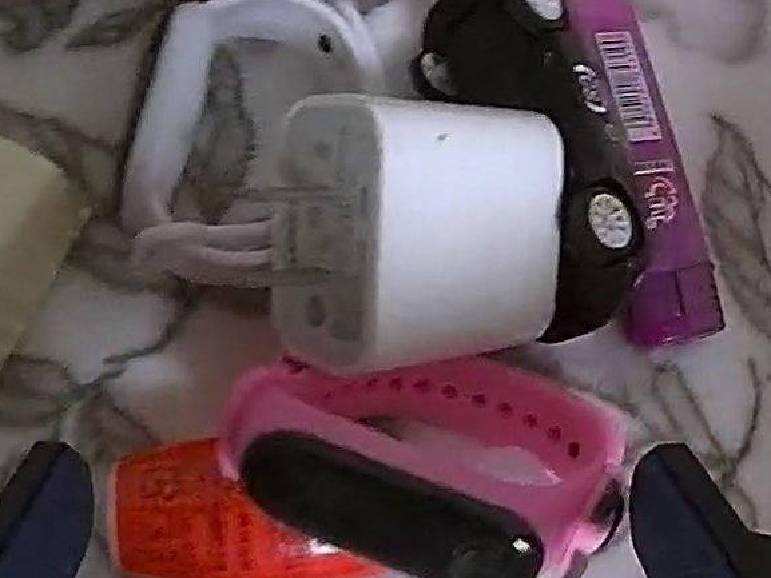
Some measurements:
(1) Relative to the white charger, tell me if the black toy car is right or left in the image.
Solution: right
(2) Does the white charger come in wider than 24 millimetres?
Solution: Yes.
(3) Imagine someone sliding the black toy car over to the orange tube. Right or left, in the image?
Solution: left
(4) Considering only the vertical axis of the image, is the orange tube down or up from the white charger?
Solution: down
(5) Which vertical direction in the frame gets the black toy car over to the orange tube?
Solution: down
